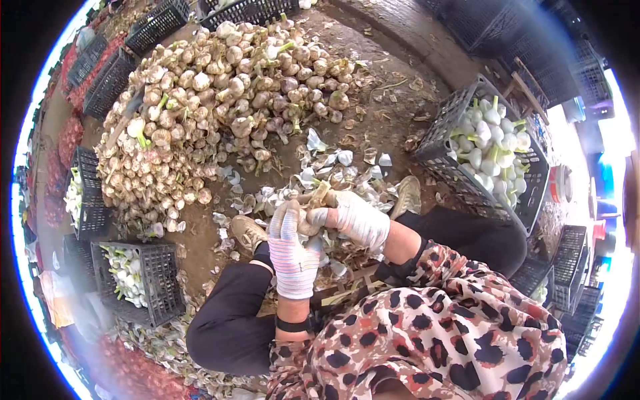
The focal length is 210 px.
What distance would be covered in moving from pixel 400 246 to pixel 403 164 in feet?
1.602

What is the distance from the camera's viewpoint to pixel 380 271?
360 millimetres

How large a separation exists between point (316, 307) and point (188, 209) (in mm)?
653

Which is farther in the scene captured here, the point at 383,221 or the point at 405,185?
the point at 405,185

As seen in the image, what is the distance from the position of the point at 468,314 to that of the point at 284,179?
0.648m

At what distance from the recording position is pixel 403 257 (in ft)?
1.032

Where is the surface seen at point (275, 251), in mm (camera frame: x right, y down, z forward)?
(-82, 77, 313)

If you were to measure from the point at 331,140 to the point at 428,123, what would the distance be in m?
0.400

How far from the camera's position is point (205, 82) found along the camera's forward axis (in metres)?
0.450

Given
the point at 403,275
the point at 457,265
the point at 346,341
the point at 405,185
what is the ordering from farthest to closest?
the point at 405,185
the point at 403,275
the point at 457,265
the point at 346,341

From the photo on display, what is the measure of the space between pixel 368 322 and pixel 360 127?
64.7cm

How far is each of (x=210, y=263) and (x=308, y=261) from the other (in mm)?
575

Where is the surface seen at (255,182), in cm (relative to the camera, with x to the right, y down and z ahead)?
(-25.7, -7.5, 70.5)

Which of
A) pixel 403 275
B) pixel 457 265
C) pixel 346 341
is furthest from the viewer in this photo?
pixel 403 275

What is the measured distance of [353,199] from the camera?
331 millimetres

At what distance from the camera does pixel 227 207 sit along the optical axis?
2.318 ft

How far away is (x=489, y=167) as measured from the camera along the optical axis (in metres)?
0.479

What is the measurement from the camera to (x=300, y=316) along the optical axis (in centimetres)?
31.1

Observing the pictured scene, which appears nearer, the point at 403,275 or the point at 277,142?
the point at 403,275

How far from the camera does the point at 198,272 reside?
2.157 ft

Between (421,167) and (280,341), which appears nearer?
(280,341)

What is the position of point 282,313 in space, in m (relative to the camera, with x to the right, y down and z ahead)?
(-0.079, 0.192, 0.317)

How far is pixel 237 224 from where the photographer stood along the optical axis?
0.638 metres
